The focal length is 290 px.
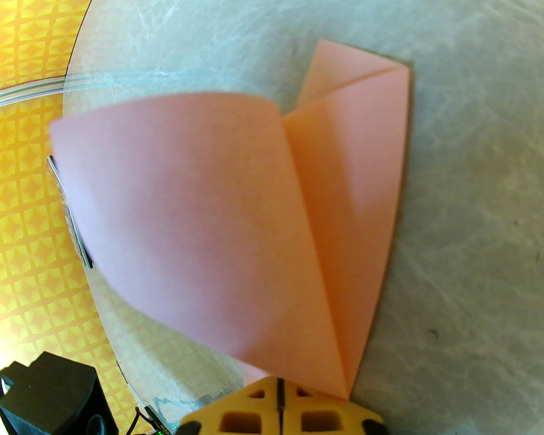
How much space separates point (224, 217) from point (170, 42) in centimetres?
8.5

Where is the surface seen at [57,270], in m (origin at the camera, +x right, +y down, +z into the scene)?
(-0.509, 0.115, 0.531)

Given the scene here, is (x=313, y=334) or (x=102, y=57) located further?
(x=102, y=57)

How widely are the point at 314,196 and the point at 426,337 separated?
0.039m

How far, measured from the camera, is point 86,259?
34.2 cm

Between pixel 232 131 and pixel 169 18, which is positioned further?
pixel 169 18

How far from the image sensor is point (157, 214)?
73 mm

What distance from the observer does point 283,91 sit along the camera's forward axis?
0.065 metres

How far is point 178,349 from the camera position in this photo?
0.160 meters

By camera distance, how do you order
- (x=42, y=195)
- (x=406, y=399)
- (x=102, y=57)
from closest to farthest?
(x=406, y=399) → (x=102, y=57) → (x=42, y=195)

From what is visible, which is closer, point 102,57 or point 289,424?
point 289,424

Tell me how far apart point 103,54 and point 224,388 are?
260mm

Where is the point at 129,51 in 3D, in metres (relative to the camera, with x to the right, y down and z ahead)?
(-0.083, -0.099, 0.132)

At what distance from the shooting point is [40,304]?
0.488 m

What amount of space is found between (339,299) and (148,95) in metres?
0.121

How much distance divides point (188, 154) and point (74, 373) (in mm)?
91

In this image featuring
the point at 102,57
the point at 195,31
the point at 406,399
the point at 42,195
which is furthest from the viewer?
the point at 42,195

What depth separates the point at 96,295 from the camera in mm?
447

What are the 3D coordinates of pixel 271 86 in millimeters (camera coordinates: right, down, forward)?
(0, -32, 67)

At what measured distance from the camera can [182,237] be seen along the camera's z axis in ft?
0.237

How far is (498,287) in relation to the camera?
3.8 centimetres

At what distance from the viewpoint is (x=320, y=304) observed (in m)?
0.066

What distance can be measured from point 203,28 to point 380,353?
0.111 meters
